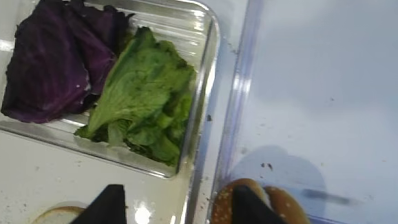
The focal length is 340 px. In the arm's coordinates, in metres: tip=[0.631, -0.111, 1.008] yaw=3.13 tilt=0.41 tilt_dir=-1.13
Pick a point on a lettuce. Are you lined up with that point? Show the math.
Lettuce: at (143, 95)
Spot straight below the gripper: (216, 152)
Error right in the image ≈ -0.057 m
Error up in the image ≈ 0.049 m
Image right, in the arm's axes = (cos(yaw), sin(yaw)) = (cos(3.13), sin(3.13)) = (-1.000, 0.012)
Image up, in the arm's axes = (-sin(yaw), cos(yaw)) = (-0.012, -1.000)
Move = error right × image right + error up × image up = -0.057 × (-1.000, 0.012) + 0.049 × (-0.012, -1.000) = (0.056, -0.050) m
New position = tip + move = (0.631, -0.111) + (0.056, -0.050) = (0.687, -0.161) m
Distance to move = √(0.056² + (-0.050)²) = 0.075 m
Lined up (within 0.02 m)? 0.075 ≥ 0.02, so no
